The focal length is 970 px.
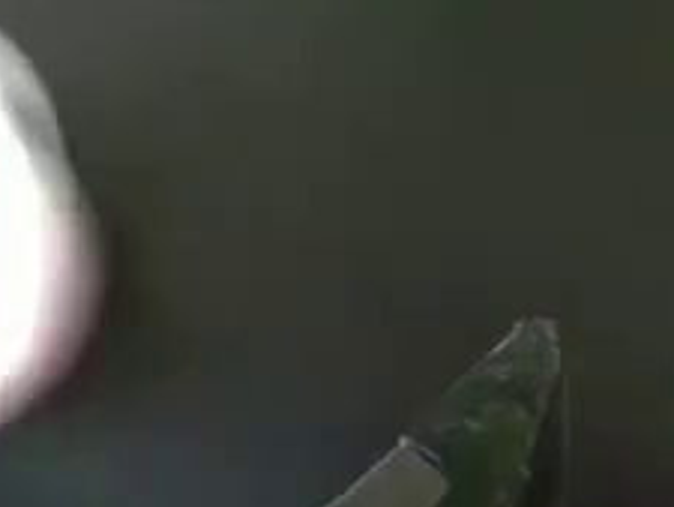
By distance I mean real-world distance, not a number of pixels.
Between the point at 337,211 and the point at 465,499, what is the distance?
26.9cm

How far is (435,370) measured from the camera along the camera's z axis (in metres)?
0.33

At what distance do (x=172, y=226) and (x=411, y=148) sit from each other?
0.271 ft

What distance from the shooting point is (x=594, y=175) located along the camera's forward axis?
12.83 inches

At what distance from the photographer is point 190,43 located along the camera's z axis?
1.122 ft

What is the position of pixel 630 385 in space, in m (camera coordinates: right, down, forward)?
(0.099, 0.045, 0.319)

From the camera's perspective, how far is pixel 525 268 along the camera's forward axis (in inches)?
12.82

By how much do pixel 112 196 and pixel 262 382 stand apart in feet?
0.26

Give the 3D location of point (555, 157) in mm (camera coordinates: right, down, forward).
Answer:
(75, -33, 328)

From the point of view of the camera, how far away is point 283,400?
0.33 metres

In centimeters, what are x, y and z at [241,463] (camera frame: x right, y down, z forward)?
(-2.9, 6.7, 32.9)

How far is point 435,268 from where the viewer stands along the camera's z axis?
0.33 metres

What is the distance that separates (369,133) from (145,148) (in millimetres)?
74

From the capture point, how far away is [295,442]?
328 mm

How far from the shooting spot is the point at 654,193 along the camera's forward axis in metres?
0.32

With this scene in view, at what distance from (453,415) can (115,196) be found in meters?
0.28

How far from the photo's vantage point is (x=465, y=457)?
72 mm

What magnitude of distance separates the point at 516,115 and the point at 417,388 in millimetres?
98
